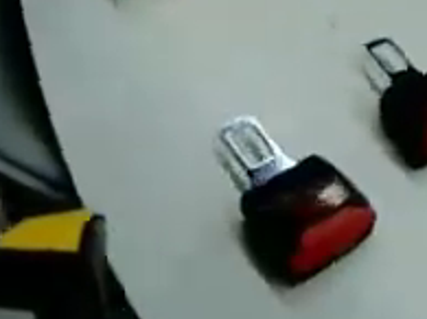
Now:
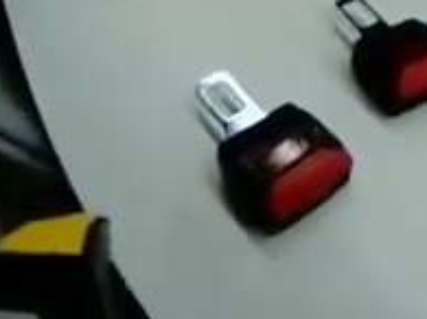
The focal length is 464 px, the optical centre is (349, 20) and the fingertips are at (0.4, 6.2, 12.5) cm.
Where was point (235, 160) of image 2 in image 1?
[259, 210]
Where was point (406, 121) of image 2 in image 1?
out of view
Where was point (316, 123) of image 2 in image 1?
[341, 177]
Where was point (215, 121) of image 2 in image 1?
[240, 168]
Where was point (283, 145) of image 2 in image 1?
[308, 198]
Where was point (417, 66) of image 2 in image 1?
out of view
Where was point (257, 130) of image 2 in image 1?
[282, 181]
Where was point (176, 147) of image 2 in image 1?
[200, 191]
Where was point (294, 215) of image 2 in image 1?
[316, 266]
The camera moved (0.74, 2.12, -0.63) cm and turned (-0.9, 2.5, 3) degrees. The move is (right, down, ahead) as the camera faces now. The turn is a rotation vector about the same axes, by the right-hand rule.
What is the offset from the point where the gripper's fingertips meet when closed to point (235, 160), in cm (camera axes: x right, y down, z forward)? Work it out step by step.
In image 1: (259, 210)
Lens distortion: too large to triangulate
Depth ≈ 19.3 cm
Right of the camera ≈ -5.0 cm
Down from the camera ≈ 6.2 cm
Offset = (right, down, depth) - fingertips = (-5.0, 6.2, 19.3) - (0.4, 6.2, 12.5) = (-5.4, 0.0, 6.8) cm
Is that point where the fingertips would close? no
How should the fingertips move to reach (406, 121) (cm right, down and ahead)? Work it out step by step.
In image 1: out of view, so can't triangulate
Depth ≈ 25.0 cm
Right of the camera ≈ 3.1 cm
Down from the camera ≈ 5.6 cm
Offset = (right, down, depth) - fingertips = (3.1, 5.6, 25.0) - (0.4, 6.2, 12.5) = (2.7, -0.6, 12.5) cm
Is that point where the fingertips would close? no
